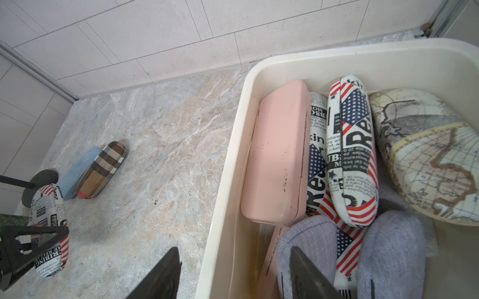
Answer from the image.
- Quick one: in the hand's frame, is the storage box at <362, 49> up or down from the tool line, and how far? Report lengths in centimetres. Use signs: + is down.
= -10.7
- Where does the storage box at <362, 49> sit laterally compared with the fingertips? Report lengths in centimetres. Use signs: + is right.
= +15.2
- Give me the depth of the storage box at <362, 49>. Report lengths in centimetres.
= 19.8
